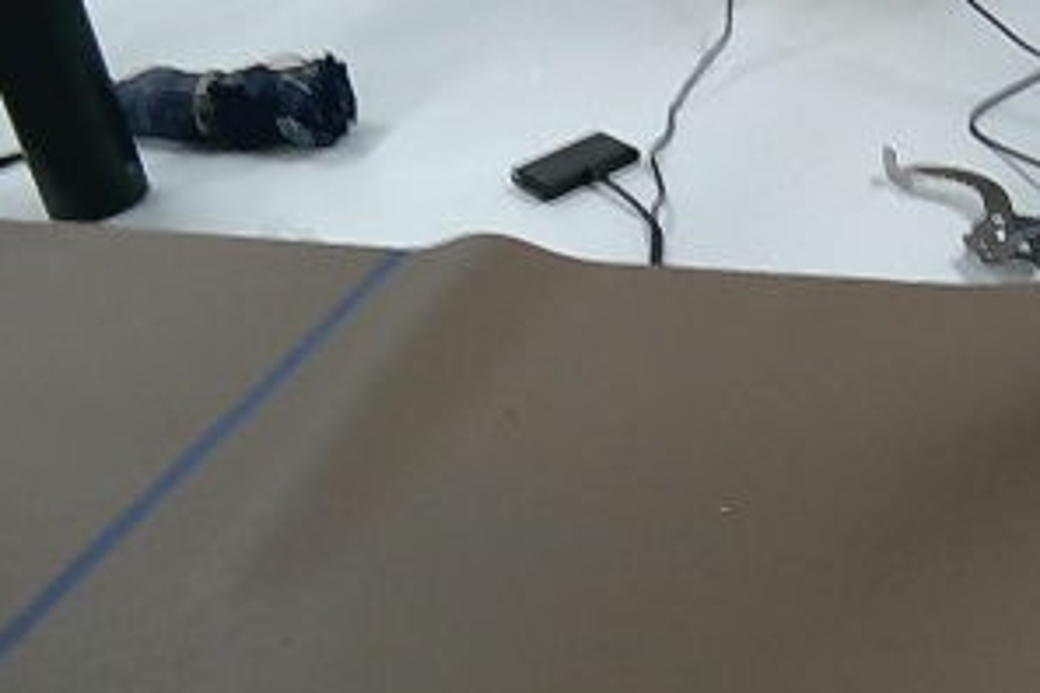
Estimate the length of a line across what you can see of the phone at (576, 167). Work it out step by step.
Real size ≈ 7.8 cm
Edge pixels: (520, 192), (629, 144)
Size in pixels = √((629 − 520)² + (192 − 144)²) = 119 px
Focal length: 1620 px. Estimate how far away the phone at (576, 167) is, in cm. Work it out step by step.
Depth = focal length × real size / size in pixels = 1620 × 7.8 / 119 = 106.2 cm
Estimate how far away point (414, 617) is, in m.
0.542
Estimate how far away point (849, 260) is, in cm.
89.8
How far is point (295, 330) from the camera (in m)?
0.723
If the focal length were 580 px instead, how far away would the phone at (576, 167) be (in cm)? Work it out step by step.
Depth = focal length × real size / size in pixels = 580 × 7.8 / 119 = 38.0 cm
